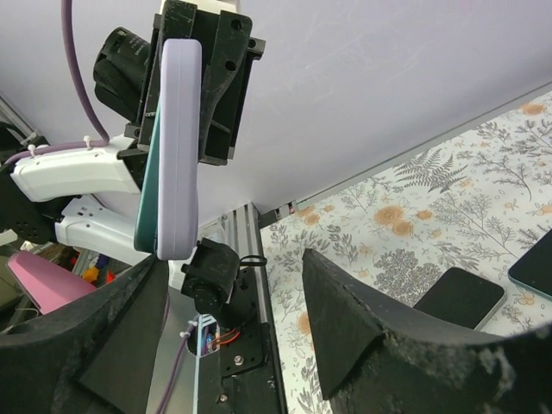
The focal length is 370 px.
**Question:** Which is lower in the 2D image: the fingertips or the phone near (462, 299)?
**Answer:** The phone near (462, 299)

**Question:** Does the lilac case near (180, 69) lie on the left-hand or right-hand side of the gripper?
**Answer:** Left

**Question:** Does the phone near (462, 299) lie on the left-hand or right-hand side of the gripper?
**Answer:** Right

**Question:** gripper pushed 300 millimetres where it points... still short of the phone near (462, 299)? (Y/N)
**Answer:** N

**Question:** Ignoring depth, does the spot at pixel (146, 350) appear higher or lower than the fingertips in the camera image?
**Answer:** Lower

